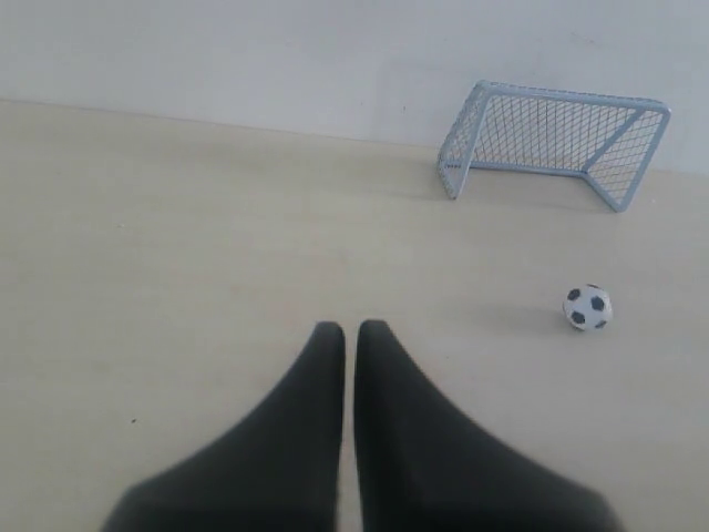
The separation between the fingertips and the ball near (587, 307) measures 344 mm.
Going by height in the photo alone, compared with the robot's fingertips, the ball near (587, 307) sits higher.
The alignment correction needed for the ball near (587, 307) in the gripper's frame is 176 mm right and 121 mm down.
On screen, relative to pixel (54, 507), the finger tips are higher.
